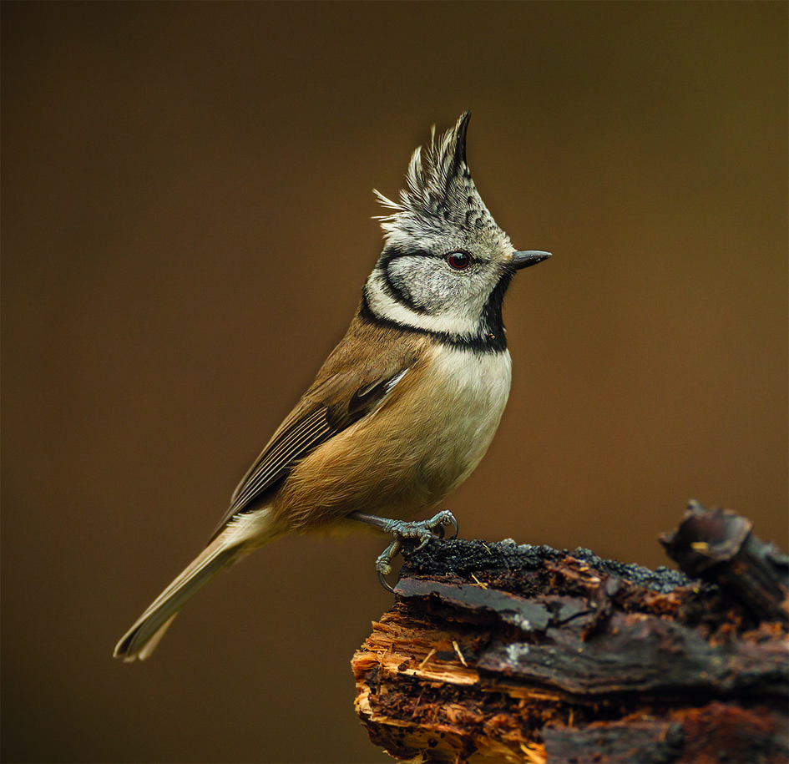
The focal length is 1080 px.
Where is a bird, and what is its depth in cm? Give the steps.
Location: (385, 391)
Opposite edges: (143, 658), (493, 220)
Size in the image = sqrt((493 - 143)^2 + (658 - 220)^2) = 561 px
Actual size: about 10.4 cm
Depth = focal length * actual size / size in the image = 1080 * 10.4 / 561 = 20.0 cm
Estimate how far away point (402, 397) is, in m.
0.191
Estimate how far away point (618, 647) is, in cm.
14.3
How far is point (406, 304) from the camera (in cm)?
20.4
